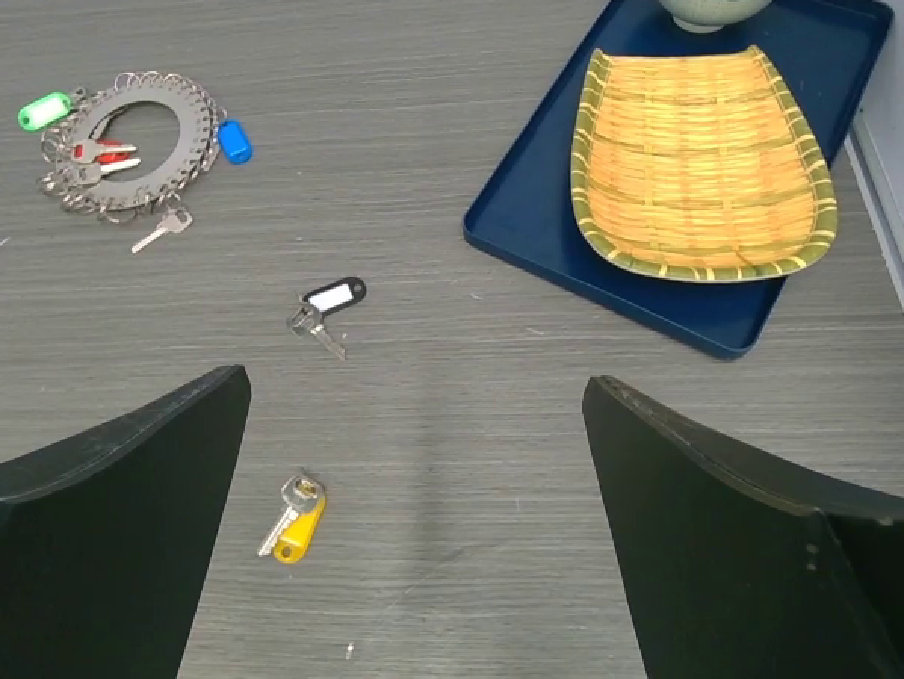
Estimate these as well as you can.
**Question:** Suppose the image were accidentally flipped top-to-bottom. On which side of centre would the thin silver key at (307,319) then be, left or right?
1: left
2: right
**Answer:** 1: left

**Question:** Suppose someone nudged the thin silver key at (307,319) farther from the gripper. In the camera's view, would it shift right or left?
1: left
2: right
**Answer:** 1: left

